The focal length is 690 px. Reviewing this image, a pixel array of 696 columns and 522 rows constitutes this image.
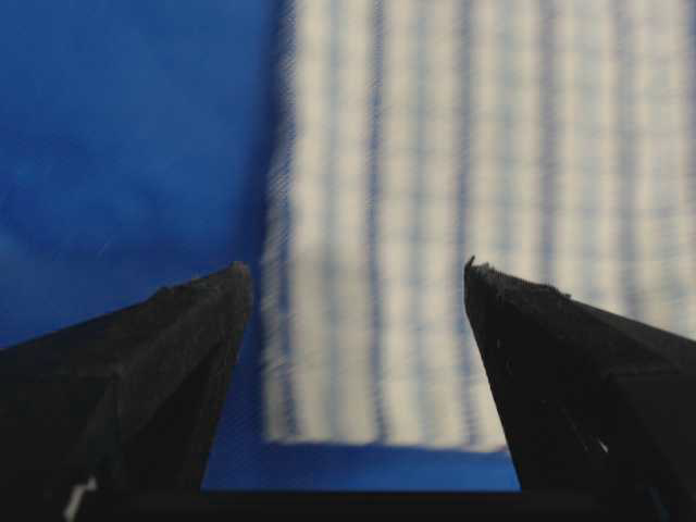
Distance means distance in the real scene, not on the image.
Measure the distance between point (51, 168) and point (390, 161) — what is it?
0.099 metres

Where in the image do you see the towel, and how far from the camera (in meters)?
(467, 216), 0.213 meters

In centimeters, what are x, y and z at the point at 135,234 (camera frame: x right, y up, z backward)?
(-5.7, 0.6, -19.6)

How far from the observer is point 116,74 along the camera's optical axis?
20.2 centimetres

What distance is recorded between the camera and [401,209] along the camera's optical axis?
0.688ft

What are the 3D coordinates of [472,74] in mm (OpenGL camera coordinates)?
(44, 58, -220)

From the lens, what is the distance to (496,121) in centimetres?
22.0

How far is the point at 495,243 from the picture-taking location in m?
0.214

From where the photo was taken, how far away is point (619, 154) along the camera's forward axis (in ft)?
0.746

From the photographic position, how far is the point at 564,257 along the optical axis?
21.8cm

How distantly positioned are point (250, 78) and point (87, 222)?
2.51 inches

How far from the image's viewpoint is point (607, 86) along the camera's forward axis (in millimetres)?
230

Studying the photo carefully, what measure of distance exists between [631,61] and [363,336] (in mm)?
132

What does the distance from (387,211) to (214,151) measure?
54 mm

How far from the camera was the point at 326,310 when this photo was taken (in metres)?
0.202
